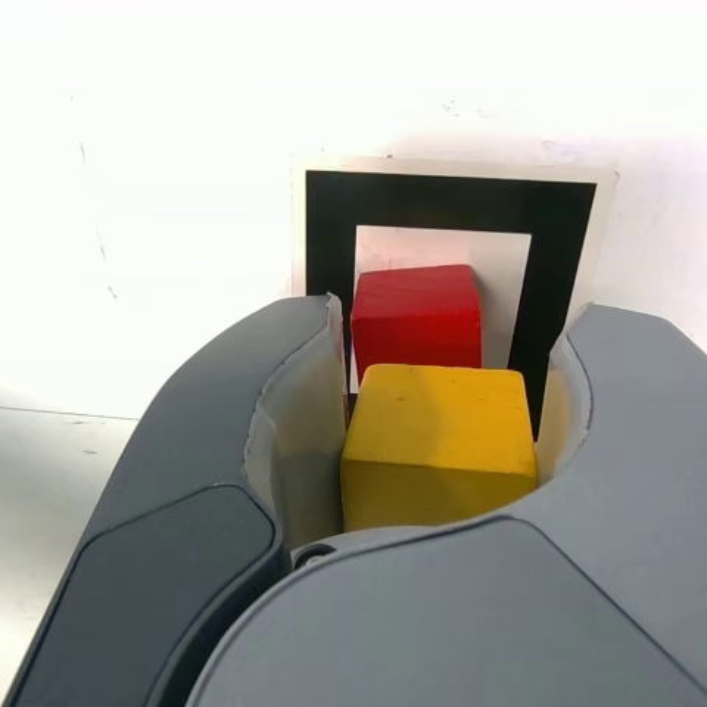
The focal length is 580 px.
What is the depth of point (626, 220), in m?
0.19
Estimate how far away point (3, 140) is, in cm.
20.0
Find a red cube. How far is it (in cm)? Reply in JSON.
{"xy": [419, 315], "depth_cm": 17.6}
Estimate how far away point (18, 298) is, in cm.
22.9
